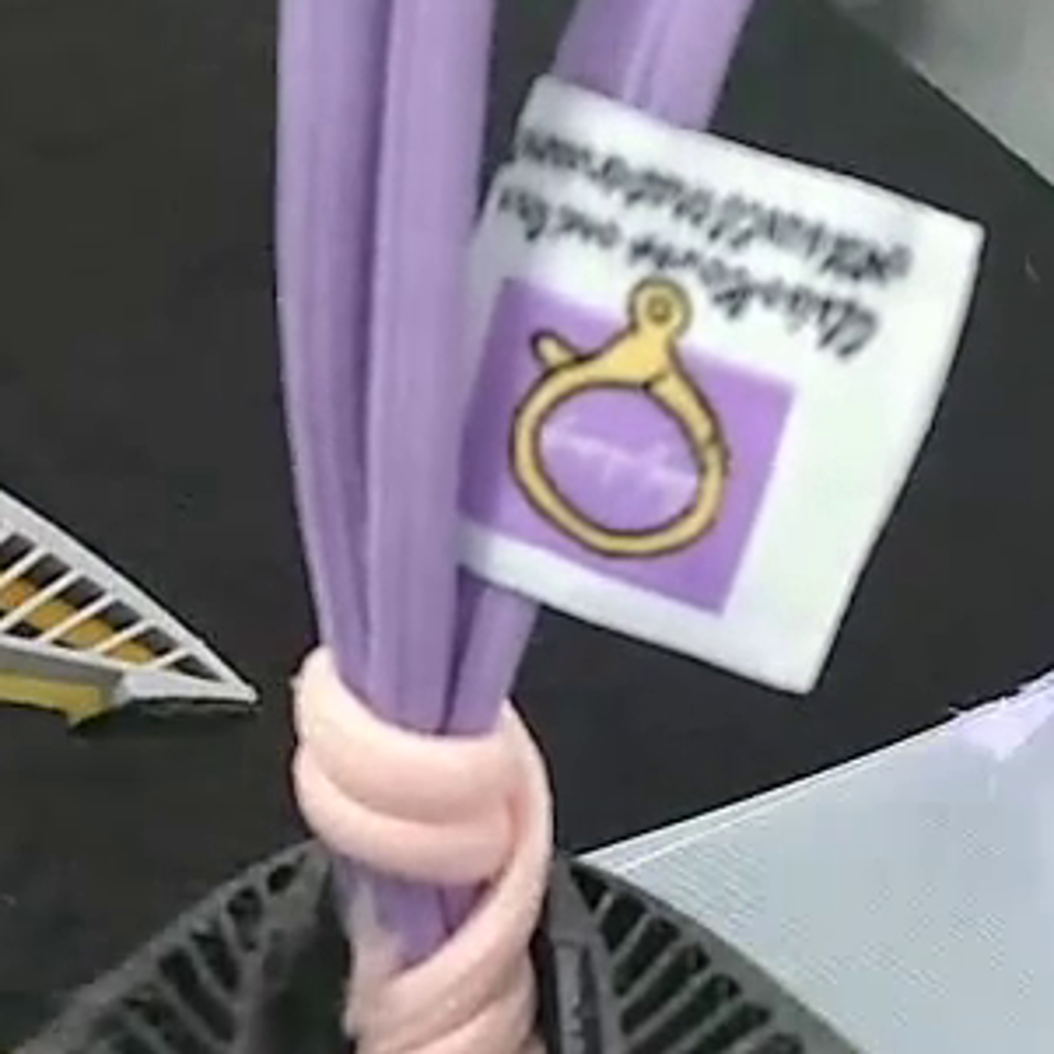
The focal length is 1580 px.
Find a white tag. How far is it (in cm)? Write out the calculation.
Pixel: (716, 320)
Edge pixels: (604, 624), (761, 155)
Apparent size = √((761 - 604)² + (624 - 155)²) = 495 px
Physical size ≈ 2.9 cm
Distance from the camera = focal length · physical size / apparent size = 1580 · 2.9 / 495 = 9.3 cm
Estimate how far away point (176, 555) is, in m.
0.298
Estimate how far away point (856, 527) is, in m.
0.092
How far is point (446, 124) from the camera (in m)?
0.085
